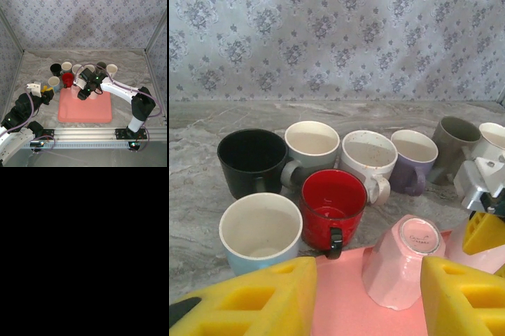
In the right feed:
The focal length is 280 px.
the mug @ 404,269 horizontal offset from tool tip ... Right 1.5 inches.
approach-axis distance from the gripper tips to the mug @ 404,269 ... 5.7 inches.
